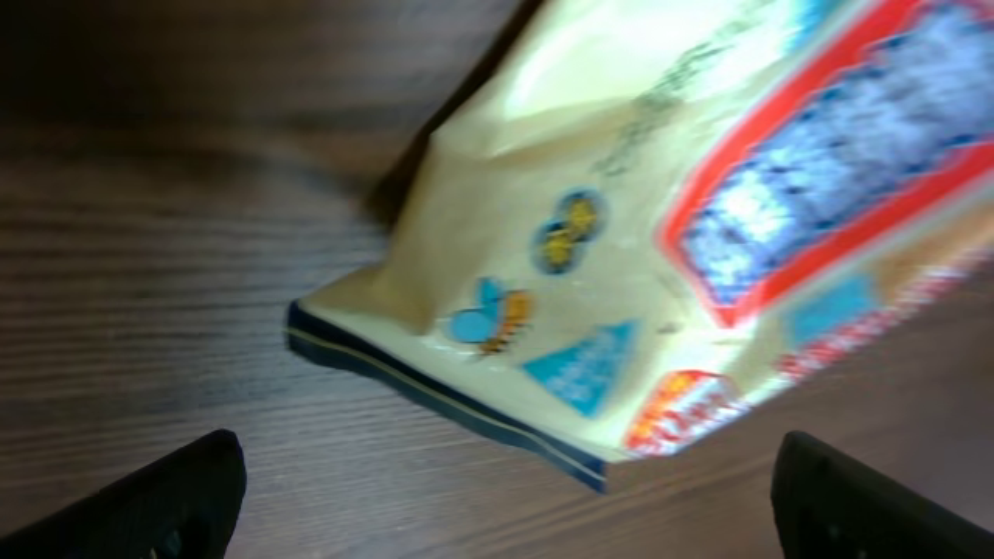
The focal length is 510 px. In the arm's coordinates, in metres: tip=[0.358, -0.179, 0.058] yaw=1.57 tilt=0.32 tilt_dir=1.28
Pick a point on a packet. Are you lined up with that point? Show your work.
Packet: at (702, 201)
Where the gripper would land: (464, 379)
Gap right in the image: about 0.060 m
Gap up in the image: about 0.033 m
Image right, in the arm's axes = (cos(yaw), sin(yaw)) = (cos(1.57), sin(1.57)) = (0.001, 1.000)
Image up, in the arm's axes = (-sin(yaw), cos(yaw)) = (-1.000, 0.001)
Move = gap right * image right + gap up * image up = 0.060 * (0.001, 1.000) + 0.033 * (-1.000, 0.001) = (-0.033, 0.060) m
Target = tip + move = (0.358, -0.179) + (-0.033, 0.060) = (0.325, -0.119) m
Distance to move = sqrt((-0.033)^2 + 0.060^2) = 0.068 m
Lined up (within 0.02 m)? 0.068 >= 0.02, so no
